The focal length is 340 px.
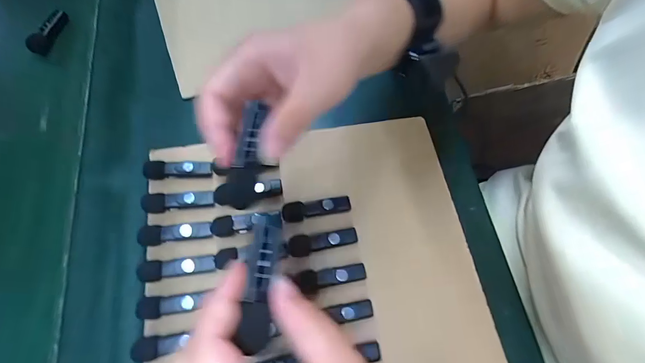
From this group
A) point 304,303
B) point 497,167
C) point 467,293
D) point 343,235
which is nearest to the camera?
point 304,303

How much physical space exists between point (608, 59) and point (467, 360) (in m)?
0.279

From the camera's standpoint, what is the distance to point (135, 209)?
13.65 inches

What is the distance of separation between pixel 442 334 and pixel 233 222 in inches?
9.32

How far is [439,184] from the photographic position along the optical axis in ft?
1.211

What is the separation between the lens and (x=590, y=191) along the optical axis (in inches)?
8.66

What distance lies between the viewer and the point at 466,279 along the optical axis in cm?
36.0

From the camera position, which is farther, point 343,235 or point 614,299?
point 343,235

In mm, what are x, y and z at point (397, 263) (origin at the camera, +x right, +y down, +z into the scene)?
(82, 90, 376)

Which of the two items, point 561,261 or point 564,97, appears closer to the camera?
point 561,261

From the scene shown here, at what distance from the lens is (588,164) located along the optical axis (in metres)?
0.224

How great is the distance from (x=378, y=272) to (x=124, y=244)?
0.263 meters

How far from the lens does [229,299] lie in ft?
0.502

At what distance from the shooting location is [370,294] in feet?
1.213

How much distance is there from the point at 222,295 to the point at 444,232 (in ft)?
0.924

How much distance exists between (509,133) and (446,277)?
1.337 feet

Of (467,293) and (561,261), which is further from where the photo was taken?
(467,293)

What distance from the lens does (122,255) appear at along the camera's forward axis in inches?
13.26

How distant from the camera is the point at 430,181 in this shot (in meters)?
0.370

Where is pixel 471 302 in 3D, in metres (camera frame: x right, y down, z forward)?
(0.153, 0.124, 0.352)

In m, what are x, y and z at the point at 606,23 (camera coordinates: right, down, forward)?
(0.189, -0.105, 0.228)

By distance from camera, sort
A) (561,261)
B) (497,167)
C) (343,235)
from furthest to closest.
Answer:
(497,167) → (343,235) → (561,261)

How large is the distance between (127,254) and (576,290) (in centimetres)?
38.2
